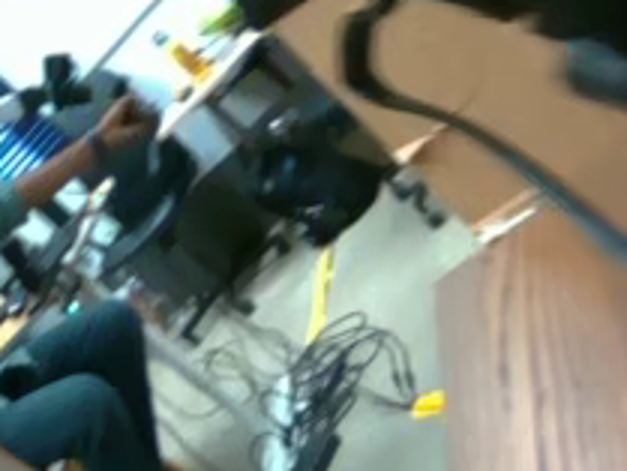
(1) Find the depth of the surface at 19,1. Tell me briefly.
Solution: Estimated at 3.85 m.
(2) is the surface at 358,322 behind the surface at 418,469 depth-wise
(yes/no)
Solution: Yes
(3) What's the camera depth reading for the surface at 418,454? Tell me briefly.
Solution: Maybe 2.34 m.
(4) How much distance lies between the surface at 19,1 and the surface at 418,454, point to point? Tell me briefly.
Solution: Straight line: 2.55 m.
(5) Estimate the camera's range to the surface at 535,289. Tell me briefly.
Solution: It's about 0.79 m away.
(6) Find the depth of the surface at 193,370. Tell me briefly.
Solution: I'd estimate 3.33 m.
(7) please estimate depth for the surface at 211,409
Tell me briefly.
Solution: The camera is 3.39 m from the surface at 211,409.
